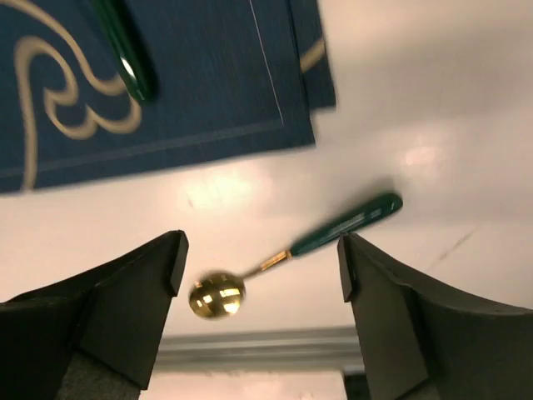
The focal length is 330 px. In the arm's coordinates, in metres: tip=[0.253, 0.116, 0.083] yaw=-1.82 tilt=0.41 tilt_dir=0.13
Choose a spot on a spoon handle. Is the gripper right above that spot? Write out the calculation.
Spoon handle: at (386, 204)
Spot straight below the gripper: (283, 174)
Gap right in the image: about 0.065 m
Gap up in the image: about -0.012 m
Image right, in the arm's axes = (cos(yaw), sin(yaw)) = (cos(-1.82), sin(-1.82)) = (-0.247, -0.969)
Image up, in the arm's axes = (-sin(yaw), cos(yaw)) = (0.969, -0.247)
Move = gap right * image right + gap up * image up = 0.065 * (-0.247, -0.969) + (-0.012) * (0.969, -0.247) = (-0.028, -0.060) m
Goal = tip + move = (0.253, 0.116) + (-0.028, -0.060) = (0.225, 0.056) m
Distance to move = sqrt((-0.028)^2 + (-0.060)^2) = 0.066 m
Lined up (within 0.02 m)? 0.066 >= 0.02, so no
